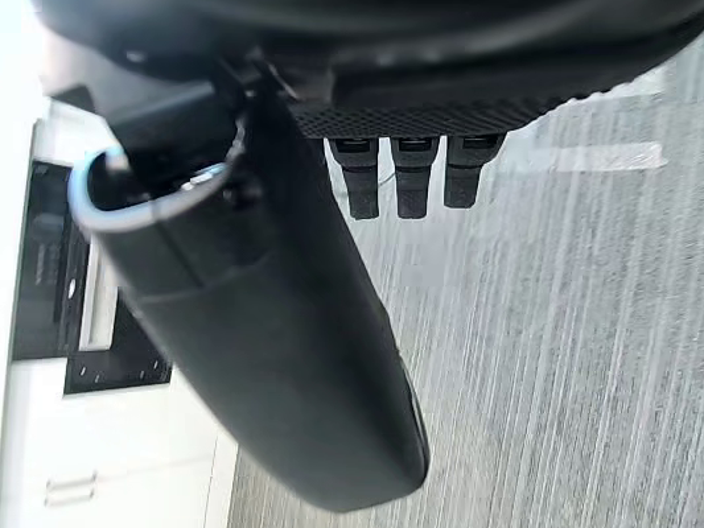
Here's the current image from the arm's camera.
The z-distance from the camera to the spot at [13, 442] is 48.8 inches.
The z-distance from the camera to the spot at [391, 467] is 2.6 inches.
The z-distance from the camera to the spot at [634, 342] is 23.0 inches.
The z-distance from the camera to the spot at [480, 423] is 31.5 inches.
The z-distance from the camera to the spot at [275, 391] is 2.2 inches.
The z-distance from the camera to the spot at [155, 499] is 59.2 inches.
